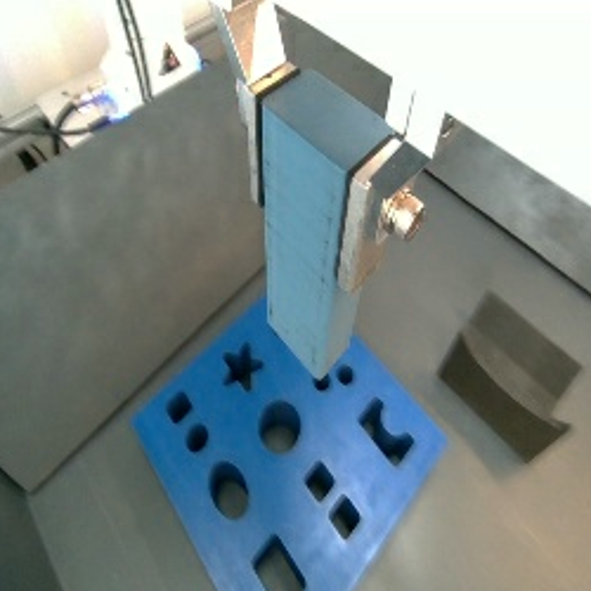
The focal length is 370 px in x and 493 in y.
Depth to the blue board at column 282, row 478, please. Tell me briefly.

About 34.5 cm.

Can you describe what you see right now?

My gripper is holding a long blue-grey block above a blue board with holes of different shapes, and a dark grey block with a curved cutout lies to the right in a grey bin.

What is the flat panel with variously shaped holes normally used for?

Fitting matching shapes into holes

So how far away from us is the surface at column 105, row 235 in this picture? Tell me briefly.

Approximately 40.1 cm.

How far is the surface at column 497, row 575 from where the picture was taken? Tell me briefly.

Around 35.6 cm.

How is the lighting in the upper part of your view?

Very bright, washed out in places

